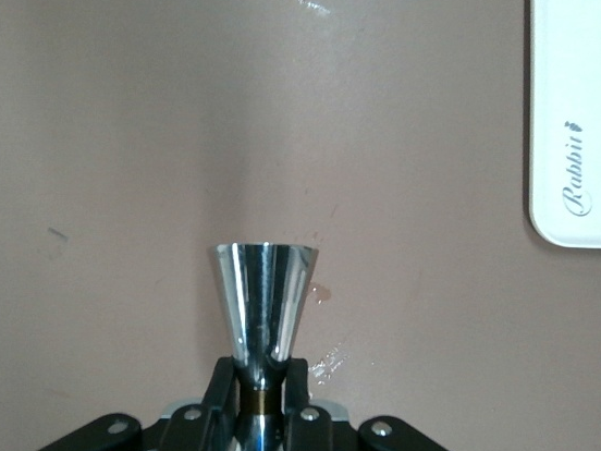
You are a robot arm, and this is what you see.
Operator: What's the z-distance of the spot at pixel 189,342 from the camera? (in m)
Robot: About 0.36 m
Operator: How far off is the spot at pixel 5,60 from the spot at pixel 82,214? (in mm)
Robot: About 155 mm
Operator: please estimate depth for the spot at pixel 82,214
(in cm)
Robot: About 36 cm
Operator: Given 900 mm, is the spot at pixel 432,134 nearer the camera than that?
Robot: Yes
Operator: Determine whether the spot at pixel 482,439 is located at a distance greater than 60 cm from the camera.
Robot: No
